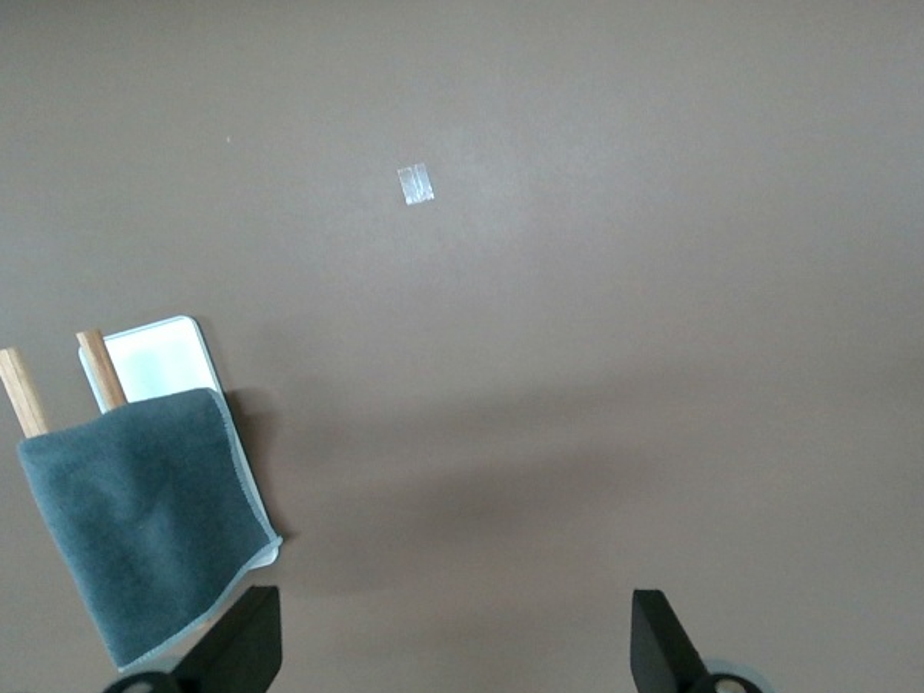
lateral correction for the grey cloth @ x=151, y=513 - left
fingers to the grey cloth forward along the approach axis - 276 mm
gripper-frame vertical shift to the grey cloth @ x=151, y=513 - down by 67 mm
